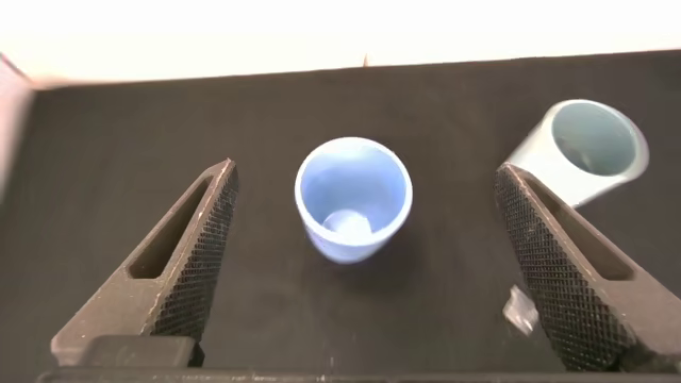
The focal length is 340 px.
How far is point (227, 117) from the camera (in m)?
0.380
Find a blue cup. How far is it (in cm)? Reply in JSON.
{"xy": [353, 199], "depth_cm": 30.9}
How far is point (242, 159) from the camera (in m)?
0.356
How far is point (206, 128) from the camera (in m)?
0.373
